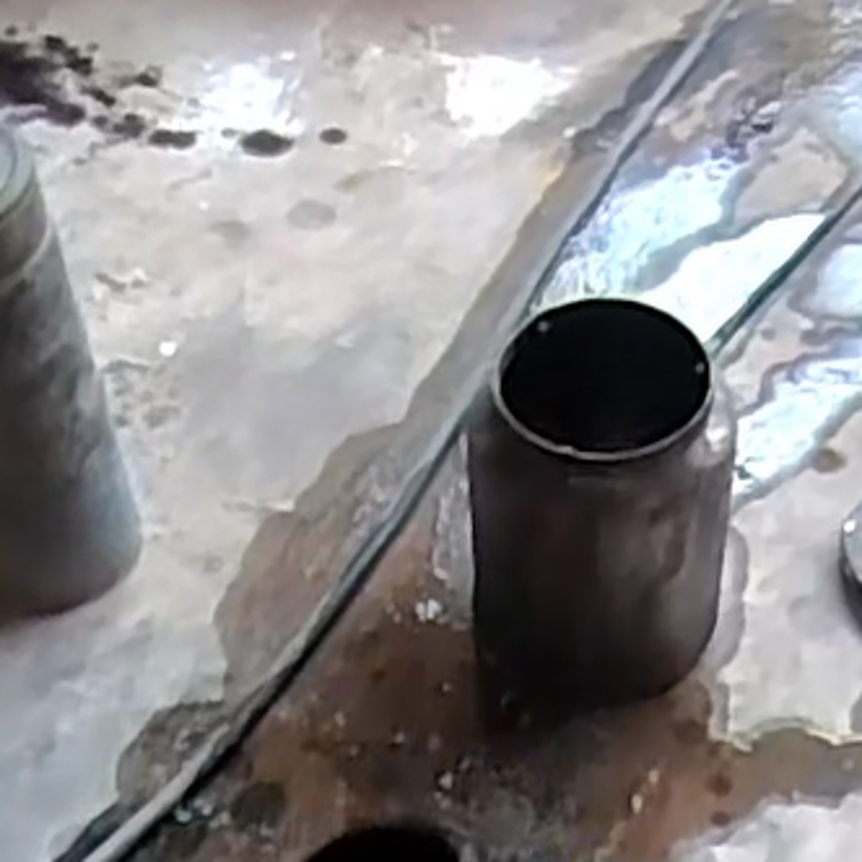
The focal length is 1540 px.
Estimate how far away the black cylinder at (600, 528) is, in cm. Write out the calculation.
Endpoints: (600, 297), (600, 708)
Real size: about 16.1 cm
Size in the image = 708 - 297 = 411 px
Depth = focal length * real size / size in the image = 1540 * 16.1 / 411 = 60.3 cm
